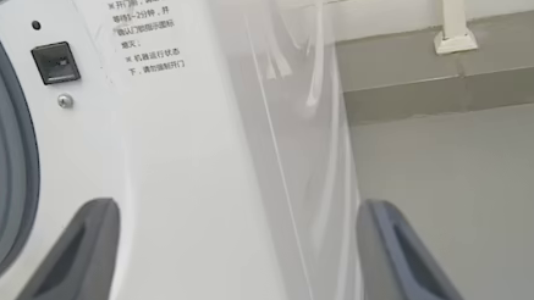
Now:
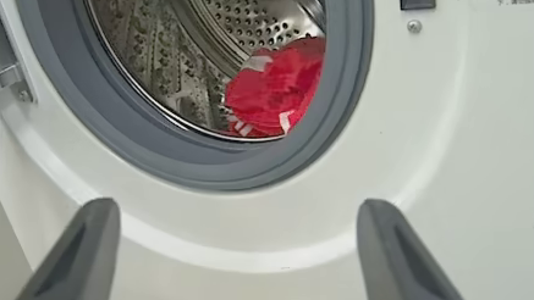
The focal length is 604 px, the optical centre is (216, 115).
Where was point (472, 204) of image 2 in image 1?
[172, 287]
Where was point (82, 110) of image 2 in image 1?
out of view
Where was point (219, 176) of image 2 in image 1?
out of view
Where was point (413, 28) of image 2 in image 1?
[65, 103]
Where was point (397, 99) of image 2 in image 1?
[74, 181]
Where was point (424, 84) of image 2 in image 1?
[95, 163]
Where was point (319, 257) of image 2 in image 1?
out of view
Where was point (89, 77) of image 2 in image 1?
out of view
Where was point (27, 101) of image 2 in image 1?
out of view
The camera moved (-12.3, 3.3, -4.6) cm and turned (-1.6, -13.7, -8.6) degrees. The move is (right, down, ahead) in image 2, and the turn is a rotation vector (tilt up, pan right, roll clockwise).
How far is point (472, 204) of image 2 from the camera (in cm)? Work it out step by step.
Same point in image 1: (172, 287)
Lens distortion: small
Without the rotation = (172, 287) rotated by (1.6, 13.7, 8.6) degrees = (293, 272)
Shift in x = 293 - 472 = -179 px
Pixels from centre = 293 - 216 = 77 px
Depth = (focal length * move right - pixels from centre * move ahead) / shift = (604 * (-12.3) - 77 * (-4.6)) / (-179) = (-7429.2 - (-354.2)) / (-179) = -7075 / (-179) = 39.5 cm
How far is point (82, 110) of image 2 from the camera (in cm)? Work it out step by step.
Same point in image 1: out of view, so can't triangulate
Depth by eye: about 56.0 cm
